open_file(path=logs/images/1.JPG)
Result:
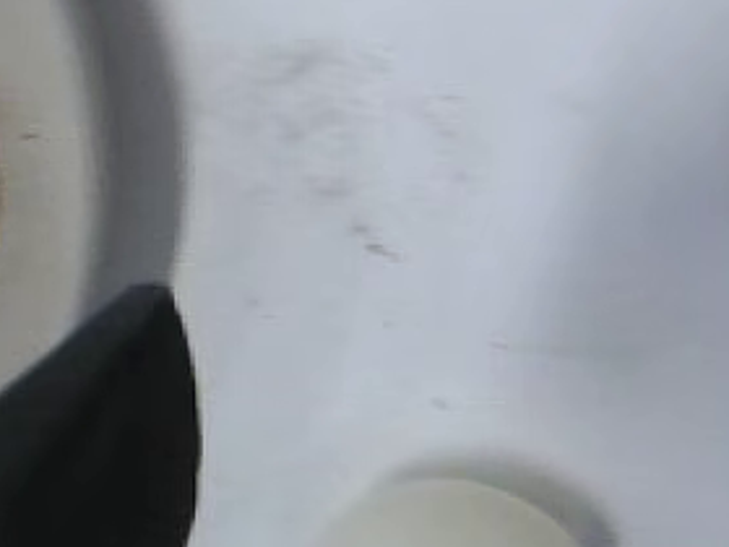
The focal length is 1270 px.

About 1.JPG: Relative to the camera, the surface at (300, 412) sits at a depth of thirty centimetres.
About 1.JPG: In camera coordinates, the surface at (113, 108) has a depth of twenty-nine centimetres.
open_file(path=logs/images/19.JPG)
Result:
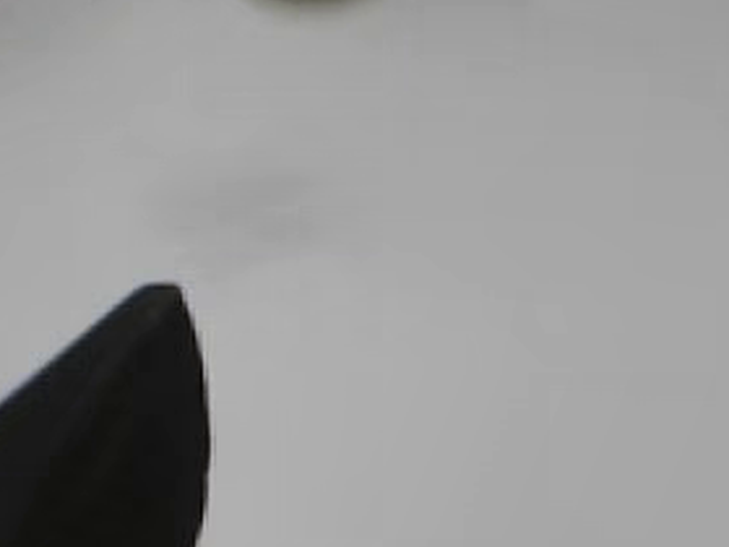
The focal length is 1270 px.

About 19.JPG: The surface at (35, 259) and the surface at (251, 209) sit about six centimetres from each other.
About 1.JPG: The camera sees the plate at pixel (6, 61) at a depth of twenty-eight centimetres.
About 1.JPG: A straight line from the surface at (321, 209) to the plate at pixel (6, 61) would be seven centimetres long.
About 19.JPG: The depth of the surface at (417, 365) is thirty-five centimetres.
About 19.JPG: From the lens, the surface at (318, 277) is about thirty-seven centimetres away.
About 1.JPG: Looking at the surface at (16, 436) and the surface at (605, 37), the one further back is the surface at (605, 37).
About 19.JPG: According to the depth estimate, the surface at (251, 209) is thirty-eight centimetres from the camera.
